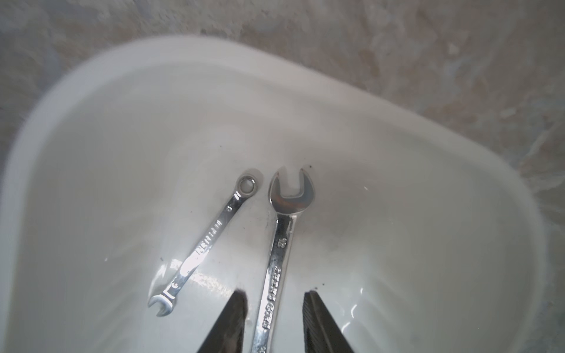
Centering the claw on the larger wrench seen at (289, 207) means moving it 0.7cm right and 2.2cm up.
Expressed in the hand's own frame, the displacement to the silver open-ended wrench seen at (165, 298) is 6.7cm left, 2.4cm down and 1.5cm forward.
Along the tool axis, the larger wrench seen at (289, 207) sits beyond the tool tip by 3.9cm.
